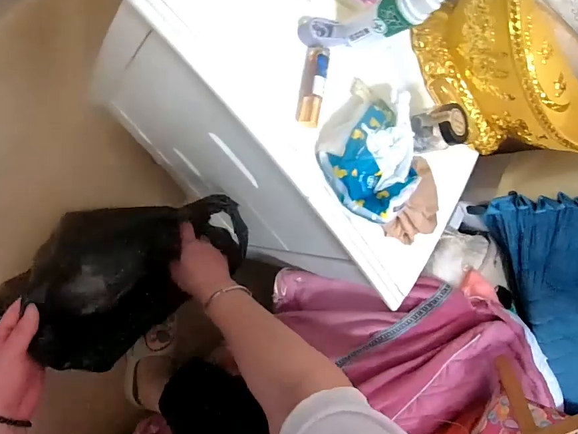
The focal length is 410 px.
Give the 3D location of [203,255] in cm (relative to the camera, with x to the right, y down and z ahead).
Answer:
(-11.2, 5.1, 53.4)

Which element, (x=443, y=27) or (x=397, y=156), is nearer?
(x=397, y=156)

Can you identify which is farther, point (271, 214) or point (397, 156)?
point (271, 214)

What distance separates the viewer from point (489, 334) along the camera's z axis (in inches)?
21.54

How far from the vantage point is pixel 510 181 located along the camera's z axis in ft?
2.00

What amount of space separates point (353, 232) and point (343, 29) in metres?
0.22

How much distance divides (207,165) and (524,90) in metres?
0.45

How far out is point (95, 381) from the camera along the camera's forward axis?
732mm

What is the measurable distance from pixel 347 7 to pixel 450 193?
27.0 cm

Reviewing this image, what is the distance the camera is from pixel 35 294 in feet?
1.06

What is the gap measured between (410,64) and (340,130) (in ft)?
0.61

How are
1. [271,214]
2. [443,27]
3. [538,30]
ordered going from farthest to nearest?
[271,214] → [443,27] → [538,30]

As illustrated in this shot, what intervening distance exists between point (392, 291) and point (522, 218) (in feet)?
0.83

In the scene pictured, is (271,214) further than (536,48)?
Yes

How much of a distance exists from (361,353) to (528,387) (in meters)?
0.45

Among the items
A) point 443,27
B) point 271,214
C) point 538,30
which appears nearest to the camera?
point 538,30

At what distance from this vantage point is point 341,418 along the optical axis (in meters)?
0.28

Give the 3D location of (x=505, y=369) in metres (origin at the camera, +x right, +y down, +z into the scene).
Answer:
(0.344, 0.228, 0.537)

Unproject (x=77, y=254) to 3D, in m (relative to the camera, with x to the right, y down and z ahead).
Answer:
(-0.278, 0.052, 0.491)

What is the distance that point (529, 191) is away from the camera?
0.62 metres

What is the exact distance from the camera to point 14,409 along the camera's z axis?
27.0cm

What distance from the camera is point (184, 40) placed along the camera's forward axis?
13.07 inches

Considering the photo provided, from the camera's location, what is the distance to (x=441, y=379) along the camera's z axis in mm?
522
